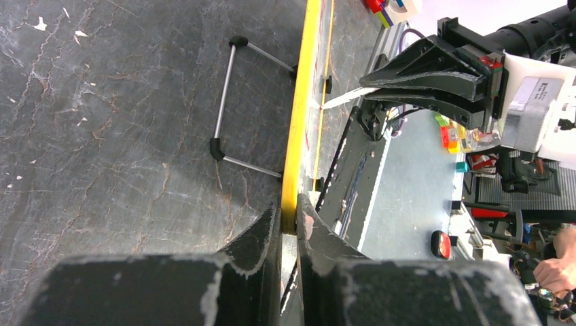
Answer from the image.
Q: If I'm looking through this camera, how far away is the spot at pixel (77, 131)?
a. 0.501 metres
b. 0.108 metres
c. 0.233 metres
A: c
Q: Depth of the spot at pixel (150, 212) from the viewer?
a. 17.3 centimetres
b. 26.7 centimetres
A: b
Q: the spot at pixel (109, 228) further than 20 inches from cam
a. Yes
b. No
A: b
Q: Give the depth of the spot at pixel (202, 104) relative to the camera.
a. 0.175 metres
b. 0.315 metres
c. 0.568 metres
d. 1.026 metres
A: b
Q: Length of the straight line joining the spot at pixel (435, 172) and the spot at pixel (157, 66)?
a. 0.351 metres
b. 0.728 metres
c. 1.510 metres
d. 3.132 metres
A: b
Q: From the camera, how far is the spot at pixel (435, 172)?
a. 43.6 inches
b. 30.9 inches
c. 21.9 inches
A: b
